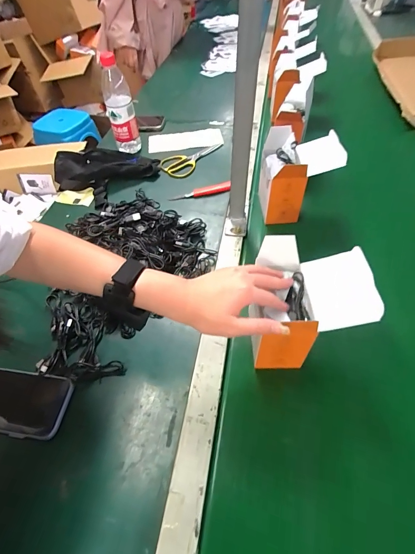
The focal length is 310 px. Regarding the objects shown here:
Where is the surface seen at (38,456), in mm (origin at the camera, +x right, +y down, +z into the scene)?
(-246, 259, 456)

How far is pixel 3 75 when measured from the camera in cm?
161.4

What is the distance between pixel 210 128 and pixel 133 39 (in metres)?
0.68

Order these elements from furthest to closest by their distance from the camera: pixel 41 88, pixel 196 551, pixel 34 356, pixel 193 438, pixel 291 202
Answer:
pixel 41 88
pixel 291 202
pixel 34 356
pixel 193 438
pixel 196 551

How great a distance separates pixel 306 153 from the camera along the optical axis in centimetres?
56.5

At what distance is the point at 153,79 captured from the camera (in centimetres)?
126.8

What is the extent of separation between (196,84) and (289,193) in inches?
33.98

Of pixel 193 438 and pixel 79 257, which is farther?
pixel 193 438

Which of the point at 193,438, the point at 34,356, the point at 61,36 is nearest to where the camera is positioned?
the point at 193,438

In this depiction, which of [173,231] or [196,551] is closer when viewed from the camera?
[196,551]

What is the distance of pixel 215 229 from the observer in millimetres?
608

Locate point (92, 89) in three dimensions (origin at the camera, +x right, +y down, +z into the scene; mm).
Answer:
(-662, -1071, 1649)

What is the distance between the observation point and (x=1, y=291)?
52.5 cm

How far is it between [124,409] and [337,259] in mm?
329

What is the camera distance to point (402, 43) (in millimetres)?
1090

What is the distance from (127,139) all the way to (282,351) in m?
0.63

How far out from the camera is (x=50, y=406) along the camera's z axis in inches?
19.52

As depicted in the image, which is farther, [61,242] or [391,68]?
[391,68]

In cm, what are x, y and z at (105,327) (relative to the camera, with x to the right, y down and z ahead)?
(-15.8, 7.7, 47.7)

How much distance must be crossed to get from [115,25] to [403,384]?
4.686 feet

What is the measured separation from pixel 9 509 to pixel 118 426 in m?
0.20

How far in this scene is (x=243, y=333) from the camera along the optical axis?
33.3cm

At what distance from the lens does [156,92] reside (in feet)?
4.12
